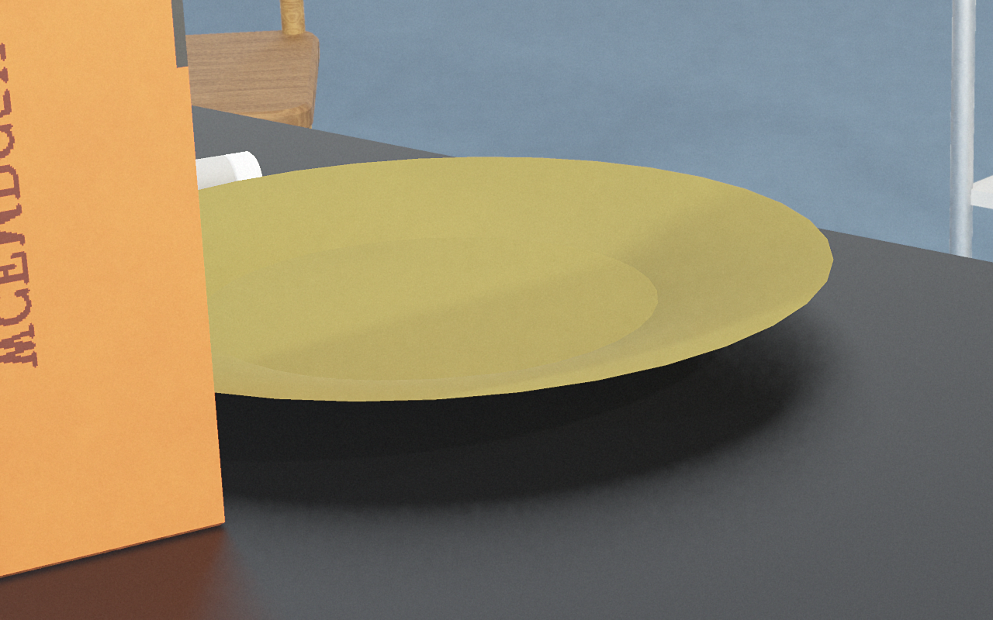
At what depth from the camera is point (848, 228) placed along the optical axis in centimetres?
383.7

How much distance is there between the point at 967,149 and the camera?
2.278 meters

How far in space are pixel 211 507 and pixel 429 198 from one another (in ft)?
0.723

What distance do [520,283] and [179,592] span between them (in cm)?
19.8

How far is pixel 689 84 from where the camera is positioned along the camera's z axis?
474.1cm

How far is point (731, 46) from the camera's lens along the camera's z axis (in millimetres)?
5032

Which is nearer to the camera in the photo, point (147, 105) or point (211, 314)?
point (147, 105)

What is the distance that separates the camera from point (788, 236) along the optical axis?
69.5 centimetres

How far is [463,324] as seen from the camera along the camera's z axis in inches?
26.35

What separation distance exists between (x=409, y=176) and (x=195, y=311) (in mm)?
236

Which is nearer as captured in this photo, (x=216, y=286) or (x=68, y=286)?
(x=68, y=286)

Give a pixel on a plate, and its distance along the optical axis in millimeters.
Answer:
(487, 275), 708 millimeters

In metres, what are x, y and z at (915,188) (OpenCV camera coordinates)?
(0.646, -0.187, 4.024)

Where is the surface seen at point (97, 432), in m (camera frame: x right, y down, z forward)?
(-0.082, 0.025, 0.539)

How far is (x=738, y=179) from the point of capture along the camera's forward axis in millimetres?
4118

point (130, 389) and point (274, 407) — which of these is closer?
point (130, 389)

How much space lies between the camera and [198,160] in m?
0.783

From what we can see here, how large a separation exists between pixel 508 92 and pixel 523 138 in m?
0.339
